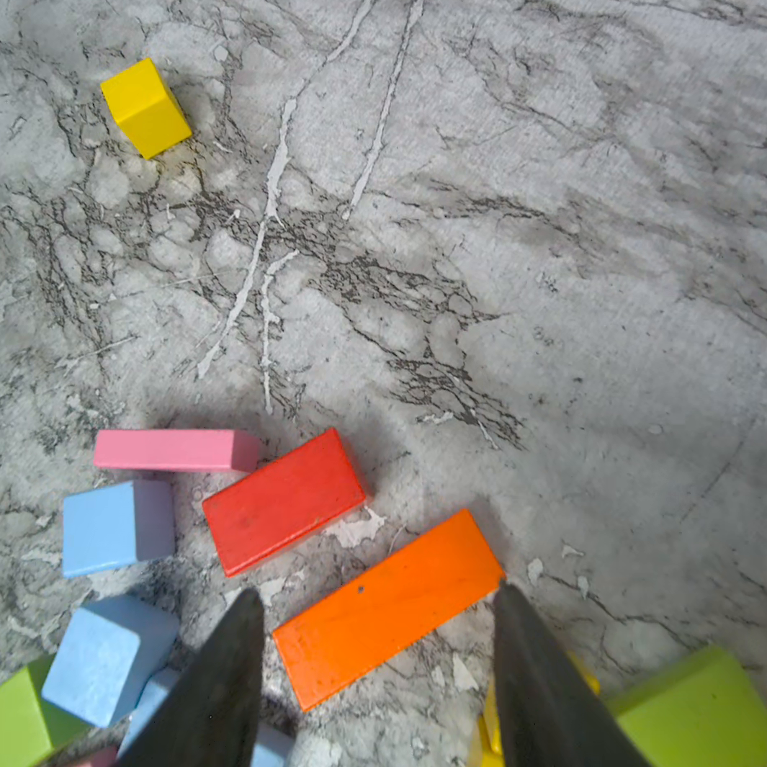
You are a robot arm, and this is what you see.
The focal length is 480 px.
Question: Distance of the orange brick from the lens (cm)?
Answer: 18.6

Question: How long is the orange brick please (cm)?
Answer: 8.9

